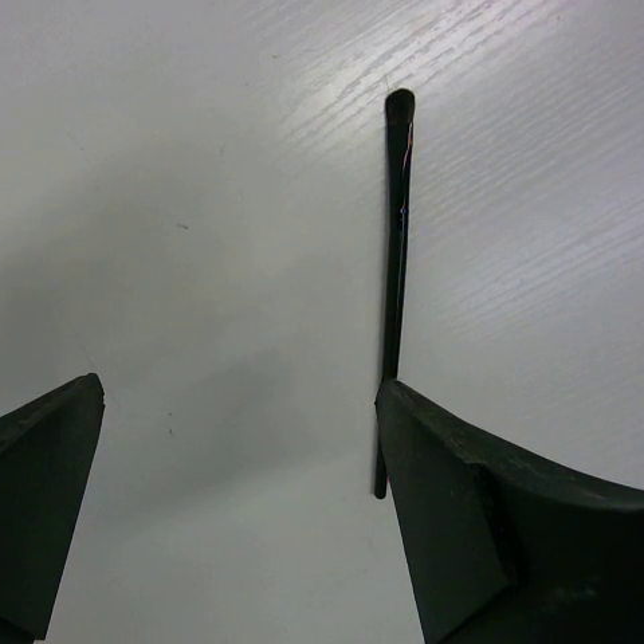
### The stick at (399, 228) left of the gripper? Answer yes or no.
no

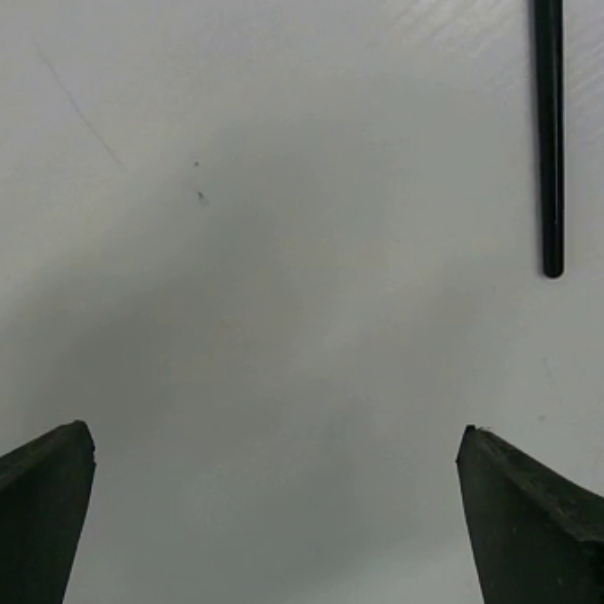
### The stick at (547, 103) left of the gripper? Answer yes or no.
no

